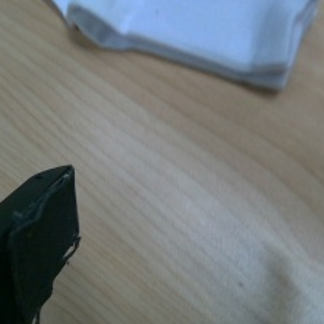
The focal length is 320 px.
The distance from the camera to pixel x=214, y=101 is 179mm.
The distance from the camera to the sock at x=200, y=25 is 195mm.
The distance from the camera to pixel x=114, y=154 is 169mm.
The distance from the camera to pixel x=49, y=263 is 79mm.
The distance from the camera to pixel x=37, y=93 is 195mm.
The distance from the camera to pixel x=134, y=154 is 168mm.
